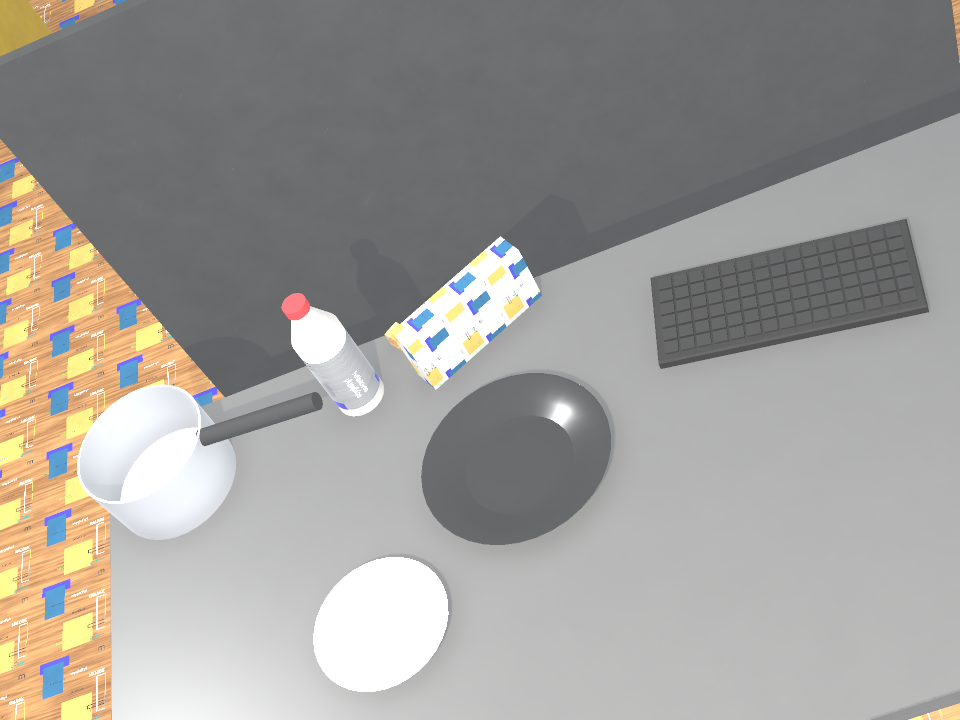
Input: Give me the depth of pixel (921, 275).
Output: 5.2 feet
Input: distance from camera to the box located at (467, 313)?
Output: 5.6 feet
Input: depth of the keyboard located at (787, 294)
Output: 5.3 feet
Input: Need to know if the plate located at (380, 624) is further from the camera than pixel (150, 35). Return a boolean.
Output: false
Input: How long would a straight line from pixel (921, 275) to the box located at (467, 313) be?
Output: 1.7 feet
